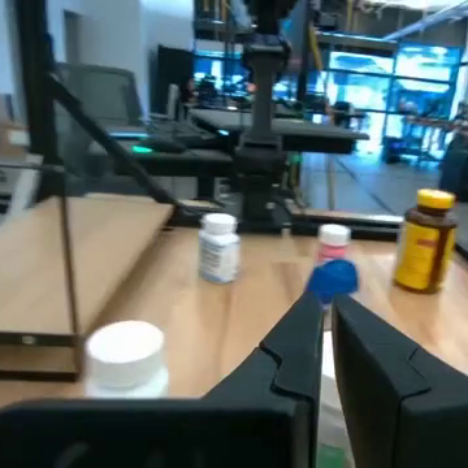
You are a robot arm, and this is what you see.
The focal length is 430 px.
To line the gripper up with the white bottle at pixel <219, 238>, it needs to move 0.099 metres left.
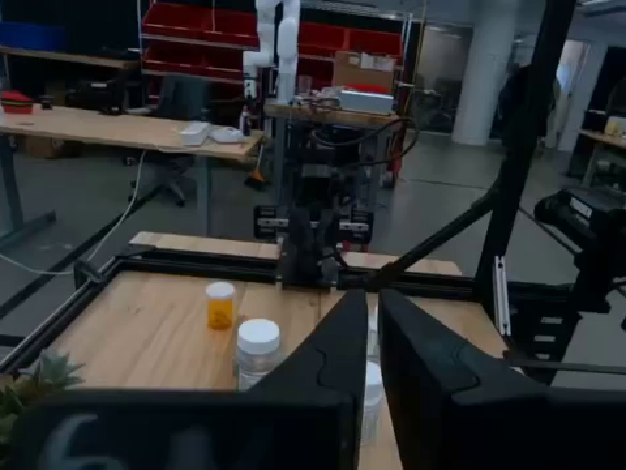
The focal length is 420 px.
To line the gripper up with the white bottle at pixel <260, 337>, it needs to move 0.105 metres left.
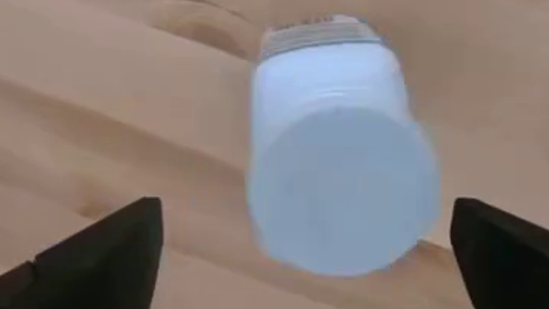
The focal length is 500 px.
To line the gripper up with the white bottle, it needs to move 0.005 metres right.
